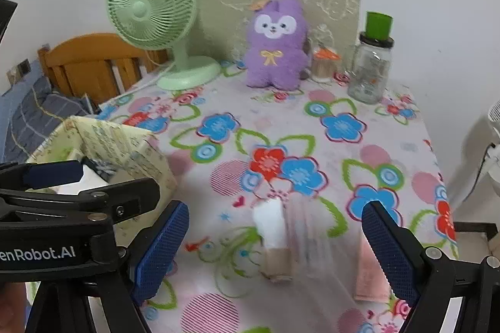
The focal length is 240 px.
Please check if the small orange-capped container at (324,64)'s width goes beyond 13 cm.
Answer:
No.
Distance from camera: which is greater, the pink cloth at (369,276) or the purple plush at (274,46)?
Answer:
The purple plush.
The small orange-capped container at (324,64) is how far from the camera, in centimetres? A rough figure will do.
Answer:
Approx. 51 cm.
